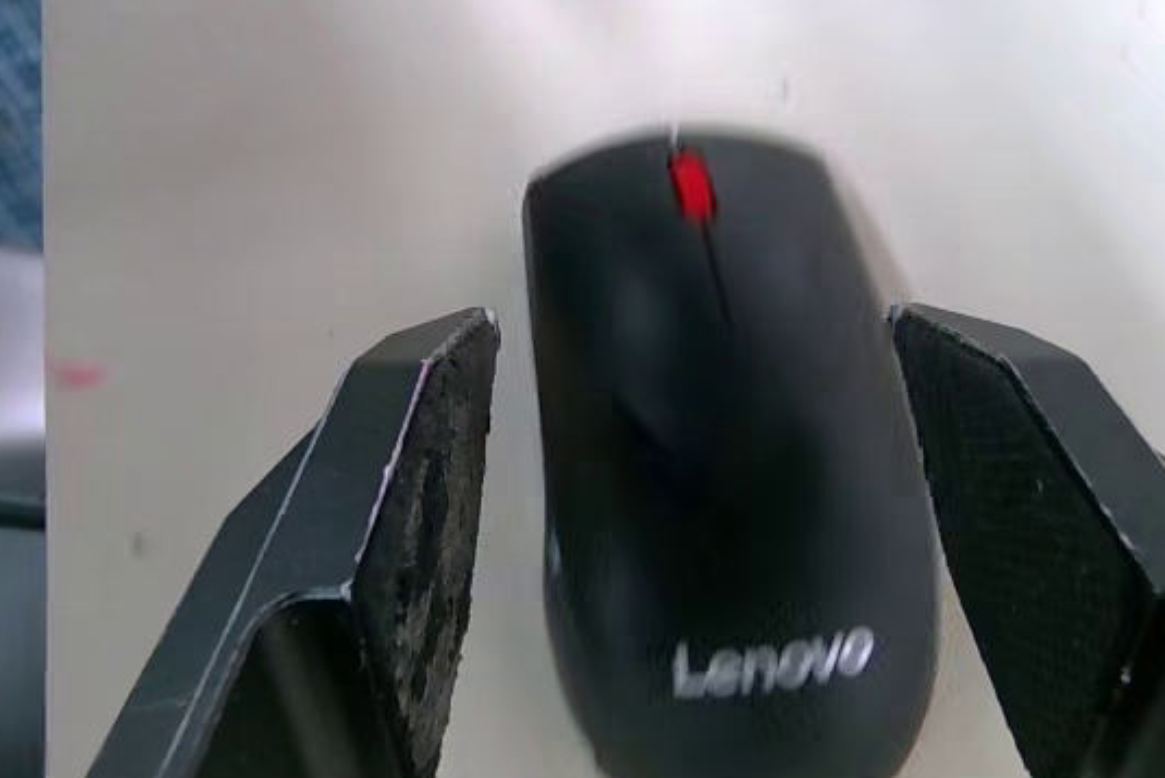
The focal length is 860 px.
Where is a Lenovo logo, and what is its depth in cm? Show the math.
Position in the image: (734, 674)
Endpoints: (674, 672), (869, 657)
Apparent size = sqrt((869 - 674)^2 + (672 - 657)^2) = 196 px
Real size: about 2.6 cm
Depth = focal length * real size / apparent size = 860 * 2.6 / 196 = 11.4 cm
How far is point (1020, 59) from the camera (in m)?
0.20
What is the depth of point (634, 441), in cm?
12.3
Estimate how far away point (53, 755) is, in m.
0.12
